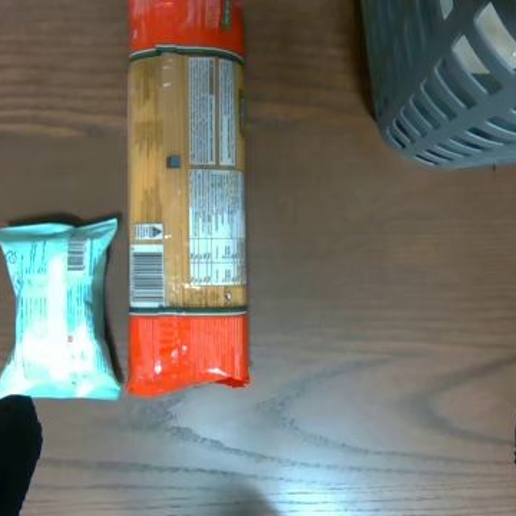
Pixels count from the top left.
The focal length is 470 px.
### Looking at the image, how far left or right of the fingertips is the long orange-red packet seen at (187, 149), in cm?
left 4.9 cm

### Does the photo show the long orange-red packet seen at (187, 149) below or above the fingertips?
above

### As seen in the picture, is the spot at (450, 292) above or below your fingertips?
above

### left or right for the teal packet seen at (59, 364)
left

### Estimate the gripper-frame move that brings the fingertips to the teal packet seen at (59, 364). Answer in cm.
left 13.6 cm, then down 13.4 cm, then forward 18.3 cm

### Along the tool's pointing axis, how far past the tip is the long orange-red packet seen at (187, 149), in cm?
24.8 cm

